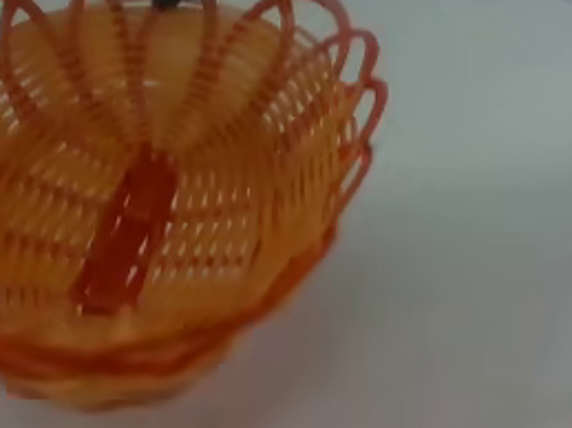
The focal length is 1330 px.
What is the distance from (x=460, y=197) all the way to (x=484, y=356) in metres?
0.108

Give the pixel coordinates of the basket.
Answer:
[120, 206]

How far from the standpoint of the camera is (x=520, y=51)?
633 mm

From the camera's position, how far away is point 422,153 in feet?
1.717

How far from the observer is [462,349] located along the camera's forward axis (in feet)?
1.285

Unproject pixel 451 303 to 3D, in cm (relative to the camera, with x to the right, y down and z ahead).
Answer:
(5.1, 2.7, 41.6)

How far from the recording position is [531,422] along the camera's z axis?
360 millimetres

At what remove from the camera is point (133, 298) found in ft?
1.242

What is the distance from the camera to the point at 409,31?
2.174 ft

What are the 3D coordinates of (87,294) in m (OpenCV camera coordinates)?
(-0.056, 0.023, 0.379)

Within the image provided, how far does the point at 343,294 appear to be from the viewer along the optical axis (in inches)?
16.59

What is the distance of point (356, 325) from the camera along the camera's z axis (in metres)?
0.405

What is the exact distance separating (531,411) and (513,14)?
0.363 metres

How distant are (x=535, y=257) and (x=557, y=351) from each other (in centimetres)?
5.9
